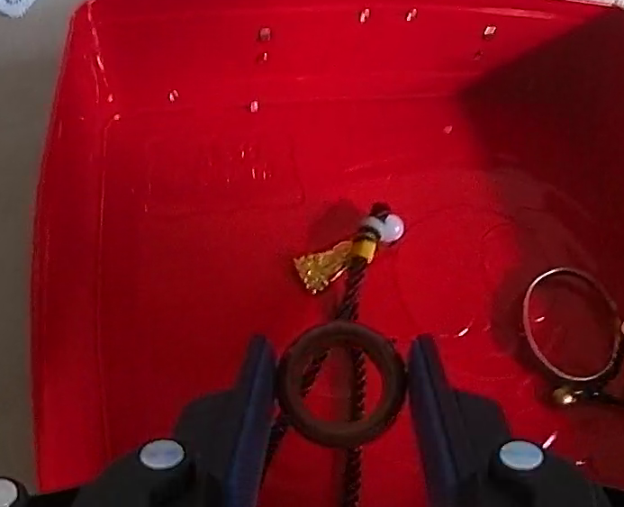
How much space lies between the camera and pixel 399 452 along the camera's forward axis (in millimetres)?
180

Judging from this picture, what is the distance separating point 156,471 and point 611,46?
0.261 metres

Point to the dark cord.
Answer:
(352,496)

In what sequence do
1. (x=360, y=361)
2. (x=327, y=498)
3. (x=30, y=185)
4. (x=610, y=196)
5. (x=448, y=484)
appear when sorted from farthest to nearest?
(x=610, y=196) > (x=30, y=185) > (x=360, y=361) > (x=327, y=498) > (x=448, y=484)

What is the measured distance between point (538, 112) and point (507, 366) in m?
0.139

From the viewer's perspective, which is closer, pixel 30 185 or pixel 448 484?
pixel 448 484

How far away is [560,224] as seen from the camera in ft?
0.761

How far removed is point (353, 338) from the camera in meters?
0.125

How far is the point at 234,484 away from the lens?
0.078m

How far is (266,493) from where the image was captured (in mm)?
169

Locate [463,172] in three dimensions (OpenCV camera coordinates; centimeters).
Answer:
(6.7, -3.6, 23.9)

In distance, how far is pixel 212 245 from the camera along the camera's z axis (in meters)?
0.209

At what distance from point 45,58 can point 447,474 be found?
0.264 m

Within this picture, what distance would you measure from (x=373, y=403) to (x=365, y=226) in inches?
2.57

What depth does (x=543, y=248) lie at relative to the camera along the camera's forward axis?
225mm

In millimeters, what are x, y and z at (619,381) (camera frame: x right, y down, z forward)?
(124, 54, 198)

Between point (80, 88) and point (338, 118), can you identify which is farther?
point (338, 118)

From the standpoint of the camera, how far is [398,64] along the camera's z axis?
0.782 ft
